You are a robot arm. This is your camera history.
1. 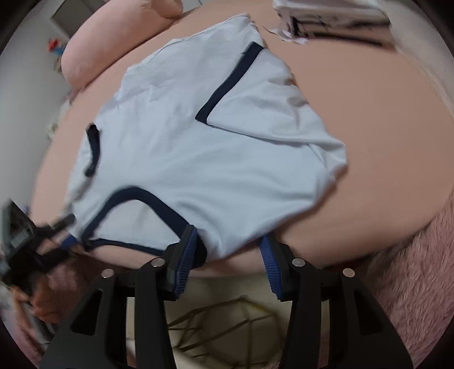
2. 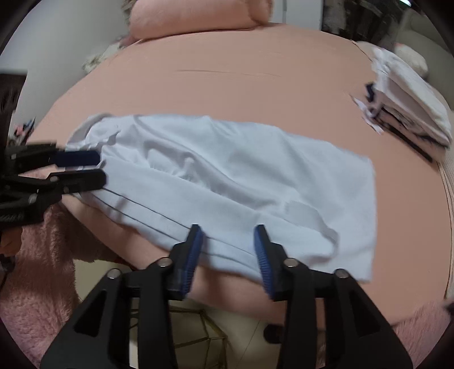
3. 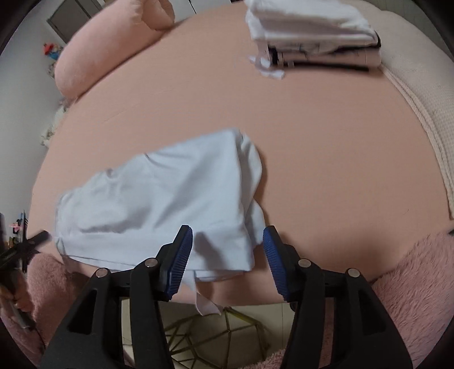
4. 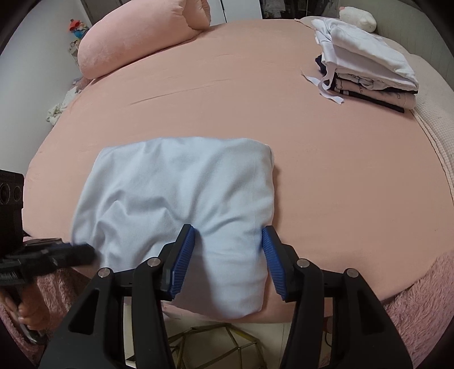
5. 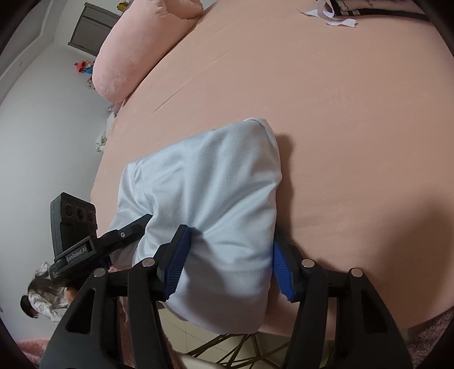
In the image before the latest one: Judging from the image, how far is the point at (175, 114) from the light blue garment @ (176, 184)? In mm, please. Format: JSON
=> {"result_mm": 147}
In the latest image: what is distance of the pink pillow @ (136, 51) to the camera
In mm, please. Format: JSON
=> {"result_mm": 591}
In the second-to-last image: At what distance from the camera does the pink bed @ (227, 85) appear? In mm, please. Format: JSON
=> {"result_mm": 238}
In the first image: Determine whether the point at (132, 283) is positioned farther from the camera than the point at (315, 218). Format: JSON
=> {"result": false}
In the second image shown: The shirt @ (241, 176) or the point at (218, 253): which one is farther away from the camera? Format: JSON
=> {"result": "shirt @ (241, 176)"}
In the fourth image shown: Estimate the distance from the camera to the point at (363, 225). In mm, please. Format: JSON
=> {"result_mm": 107}
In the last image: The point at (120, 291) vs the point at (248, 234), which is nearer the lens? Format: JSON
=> {"result": "point at (120, 291)"}
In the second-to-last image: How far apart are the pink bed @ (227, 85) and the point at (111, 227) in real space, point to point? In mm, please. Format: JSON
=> {"result_mm": 245}
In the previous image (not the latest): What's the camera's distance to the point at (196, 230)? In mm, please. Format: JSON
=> {"result_mm": 111}
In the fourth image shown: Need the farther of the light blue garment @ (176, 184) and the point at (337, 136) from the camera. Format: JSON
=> {"result": "point at (337, 136)"}
